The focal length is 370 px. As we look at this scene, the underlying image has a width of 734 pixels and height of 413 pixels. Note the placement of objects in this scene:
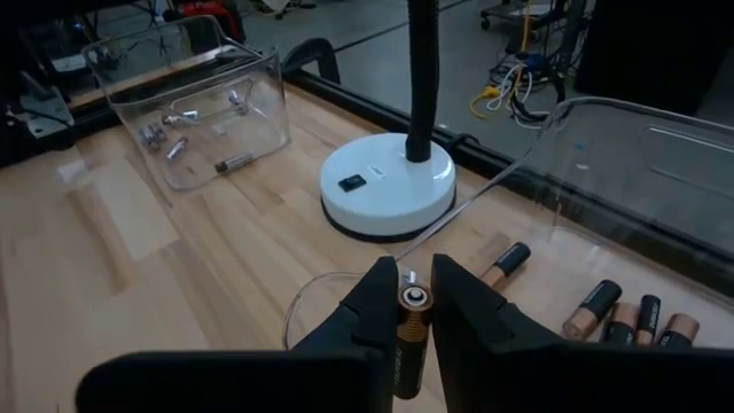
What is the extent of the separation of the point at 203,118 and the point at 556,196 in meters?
0.334

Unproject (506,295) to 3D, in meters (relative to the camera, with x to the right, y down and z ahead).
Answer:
(0.095, 0.061, 0.259)

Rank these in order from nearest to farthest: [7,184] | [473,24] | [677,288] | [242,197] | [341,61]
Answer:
[677,288] → [242,197] → [7,184] → [341,61] → [473,24]

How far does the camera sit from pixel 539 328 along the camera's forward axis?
0.064m

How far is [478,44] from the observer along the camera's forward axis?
290.4cm

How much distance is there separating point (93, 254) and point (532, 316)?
372 mm

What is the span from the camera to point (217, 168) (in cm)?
40.4

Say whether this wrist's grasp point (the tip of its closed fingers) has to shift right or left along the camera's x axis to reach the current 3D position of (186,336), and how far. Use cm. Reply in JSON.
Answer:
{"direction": "left", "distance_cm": 14.1}

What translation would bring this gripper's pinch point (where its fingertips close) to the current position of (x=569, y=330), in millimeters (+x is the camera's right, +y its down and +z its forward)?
(114, 59, 123)

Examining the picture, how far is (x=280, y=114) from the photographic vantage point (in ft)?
1.372

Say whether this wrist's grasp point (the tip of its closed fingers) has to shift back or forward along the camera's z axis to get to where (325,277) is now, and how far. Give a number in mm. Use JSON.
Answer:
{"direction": "forward", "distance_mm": 181}

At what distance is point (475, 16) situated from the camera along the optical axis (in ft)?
11.136

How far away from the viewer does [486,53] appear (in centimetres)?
274.9

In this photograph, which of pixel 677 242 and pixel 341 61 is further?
pixel 341 61

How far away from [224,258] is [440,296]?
0.889ft

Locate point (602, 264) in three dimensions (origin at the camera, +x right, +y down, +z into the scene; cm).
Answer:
(16.9, 4.1, 27.0)

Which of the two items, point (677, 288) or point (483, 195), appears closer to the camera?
point (677, 288)

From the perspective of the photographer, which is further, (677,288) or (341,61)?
(341,61)

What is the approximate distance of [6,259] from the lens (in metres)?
0.343

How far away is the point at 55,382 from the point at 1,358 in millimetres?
57

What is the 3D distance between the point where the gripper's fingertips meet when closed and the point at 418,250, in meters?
0.194

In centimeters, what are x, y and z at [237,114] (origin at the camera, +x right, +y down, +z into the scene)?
(-13.8, -9.7, 38.7)

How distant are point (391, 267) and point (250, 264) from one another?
0.239 metres

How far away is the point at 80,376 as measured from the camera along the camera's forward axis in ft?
0.815

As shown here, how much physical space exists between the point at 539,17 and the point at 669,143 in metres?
2.923

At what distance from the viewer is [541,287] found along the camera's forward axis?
26.1cm

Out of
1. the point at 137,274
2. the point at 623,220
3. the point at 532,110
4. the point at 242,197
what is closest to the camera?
the point at 623,220
